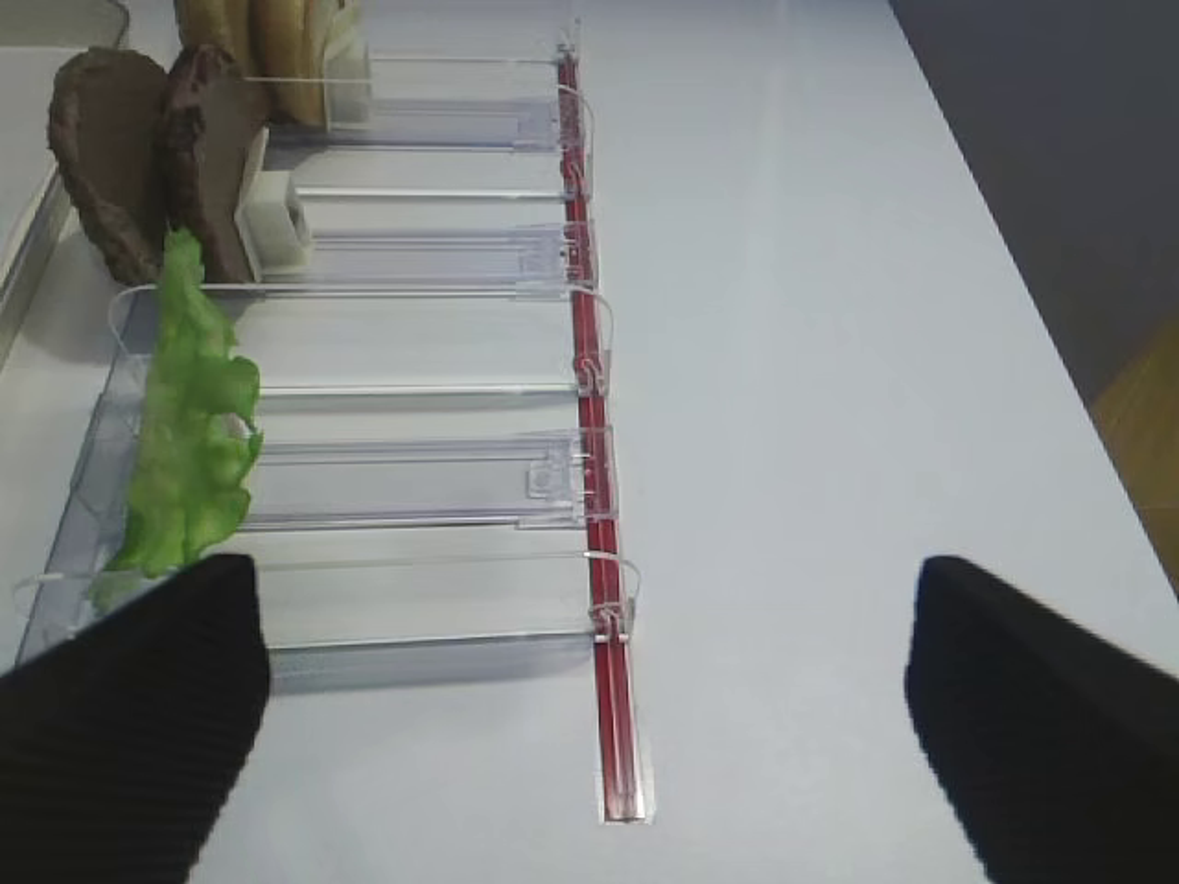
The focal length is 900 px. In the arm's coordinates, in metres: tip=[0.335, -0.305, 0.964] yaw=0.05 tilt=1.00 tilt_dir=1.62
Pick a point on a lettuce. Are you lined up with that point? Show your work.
Lettuce: pixel (185, 433)
Spot straight below the gripper: (584, 874)
Offset right in the picture ≈ -0.112 m
Offset up in the picture ≈ 0.100 m
Picture right, in the arm's axes = (cos(yaw), sin(yaw)) = (cos(0.05), sin(0.05)) = (0.999, 0.050)
Picture up, in the arm's axes = (-sin(yaw), cos(yaw)) = (-0.050, 0.999)
Move = offset right * picture right + offset up * picture up = -0.112 * (0.999, 0.050) + 0.100 * (-0.050, 0.999) = (-0.117, 0.094) m
Goal = tip + move = (0.335, -0.305) + (-0.117, 0.094) = (0.218, -0.211) m
Length of the move = sqrt((-0.117)^2 + 0.094^2) = 0.150 m
Lined up (within 0.02 m)? 0.150 >= 0.02, so no
